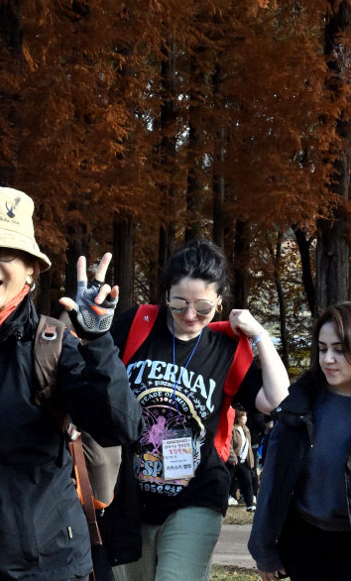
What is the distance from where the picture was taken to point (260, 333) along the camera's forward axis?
511 cm

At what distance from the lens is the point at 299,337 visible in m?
44.4

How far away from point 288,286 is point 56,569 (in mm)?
42029

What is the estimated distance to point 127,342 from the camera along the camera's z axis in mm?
5294

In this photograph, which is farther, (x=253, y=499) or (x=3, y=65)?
(x=253, y=499)

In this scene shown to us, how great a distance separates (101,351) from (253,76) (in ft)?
44.5

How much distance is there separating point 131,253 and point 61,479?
17.7m

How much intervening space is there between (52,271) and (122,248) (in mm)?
5126

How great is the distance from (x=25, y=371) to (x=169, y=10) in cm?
1279

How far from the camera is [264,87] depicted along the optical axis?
16.5m

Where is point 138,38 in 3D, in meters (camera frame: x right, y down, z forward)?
(-0.43, -2.92, 16.04)

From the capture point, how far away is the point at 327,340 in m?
4.99

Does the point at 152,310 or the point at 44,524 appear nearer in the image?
the point at 44,524

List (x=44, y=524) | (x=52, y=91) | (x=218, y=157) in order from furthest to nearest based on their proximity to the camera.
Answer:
(x=218, y=157), (x=52, y=91), (x=44, y=524)

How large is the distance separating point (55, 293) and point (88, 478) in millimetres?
26141

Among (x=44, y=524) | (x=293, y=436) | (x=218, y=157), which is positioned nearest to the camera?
(x=44, y=524)

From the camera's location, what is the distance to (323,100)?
16060 millimetres

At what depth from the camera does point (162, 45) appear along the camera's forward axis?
17.9 metres

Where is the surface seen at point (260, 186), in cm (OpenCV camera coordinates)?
(102, -125, 1662)

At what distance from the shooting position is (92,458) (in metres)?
4.19

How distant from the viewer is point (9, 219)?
3579mm

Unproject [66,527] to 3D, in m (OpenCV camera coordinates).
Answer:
(-0.27, 0.60, 3.50)

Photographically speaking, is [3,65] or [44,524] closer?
[44,524]
